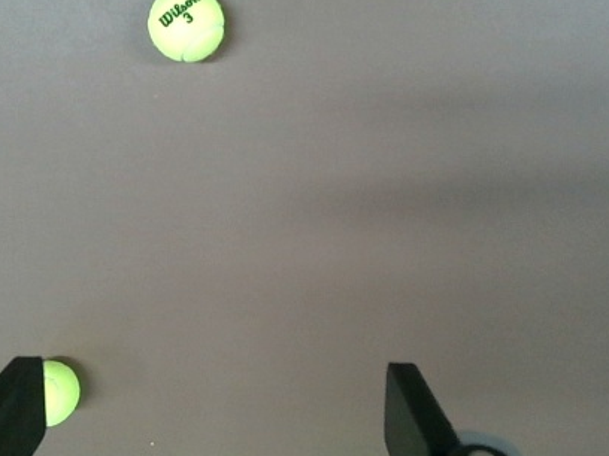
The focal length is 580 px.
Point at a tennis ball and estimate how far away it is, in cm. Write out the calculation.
Position in the image: (185, 20)
Endpoints: (148, 23), (223, 23)
Apparent size = 223 - 148 = 75 px
Actual size ~ 6.6 cm
Depth = focal length * actual size / apparent size = 580 * 6.6 / 75 = 51.0 cm
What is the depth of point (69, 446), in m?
0.67
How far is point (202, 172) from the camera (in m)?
0.59
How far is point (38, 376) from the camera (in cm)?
15.3
